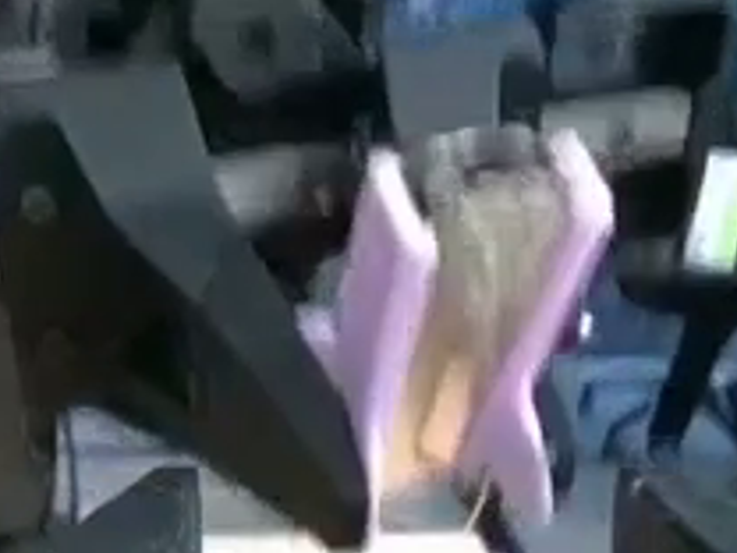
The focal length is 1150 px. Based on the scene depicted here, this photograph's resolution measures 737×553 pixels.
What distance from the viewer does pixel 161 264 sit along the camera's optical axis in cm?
14.9

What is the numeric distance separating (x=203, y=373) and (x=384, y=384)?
3.1 centimetres

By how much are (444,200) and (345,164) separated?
8.4 centimetres

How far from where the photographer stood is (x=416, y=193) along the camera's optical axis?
0.399ft

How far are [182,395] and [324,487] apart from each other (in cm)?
3.2

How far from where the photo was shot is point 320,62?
0.633ft

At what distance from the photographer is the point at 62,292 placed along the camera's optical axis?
16.7cm

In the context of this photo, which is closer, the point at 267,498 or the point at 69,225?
the point at 267,498

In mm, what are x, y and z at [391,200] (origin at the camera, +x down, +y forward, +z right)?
(-8, 117, 2)

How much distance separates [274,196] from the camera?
195 millimetres

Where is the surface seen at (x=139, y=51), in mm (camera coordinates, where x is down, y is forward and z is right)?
(-37, 189, -38)

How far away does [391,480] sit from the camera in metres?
0.131

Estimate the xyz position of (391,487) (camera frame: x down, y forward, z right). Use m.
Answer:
(0.024, 0.132, 0.003)

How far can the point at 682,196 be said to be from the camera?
0.227 metres

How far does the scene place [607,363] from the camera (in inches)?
157.73

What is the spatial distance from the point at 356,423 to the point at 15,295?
0.066 m

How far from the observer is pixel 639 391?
3.805m

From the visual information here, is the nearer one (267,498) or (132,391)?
(267,498)

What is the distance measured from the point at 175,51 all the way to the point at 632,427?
3522mm
